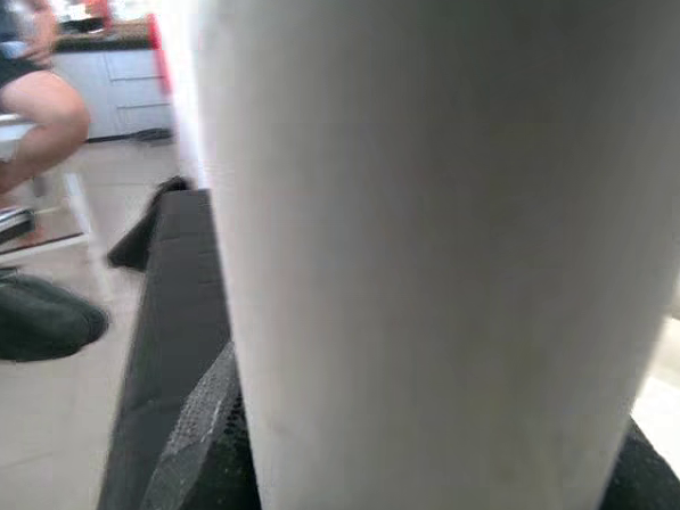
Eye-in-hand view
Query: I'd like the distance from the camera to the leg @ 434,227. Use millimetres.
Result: Measured from the camera, the leg @ 434,227 is 43 millimetres away.
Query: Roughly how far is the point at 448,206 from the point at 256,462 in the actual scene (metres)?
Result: The segment joining the point at 448,206 and the point at 256,462 has a length of 0.043 metres.
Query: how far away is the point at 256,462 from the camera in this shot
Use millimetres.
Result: The range from the camera to the point at 256,462 is 62 millimetres.
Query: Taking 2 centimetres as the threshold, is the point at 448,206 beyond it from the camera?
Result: yep
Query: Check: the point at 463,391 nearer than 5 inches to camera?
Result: yep
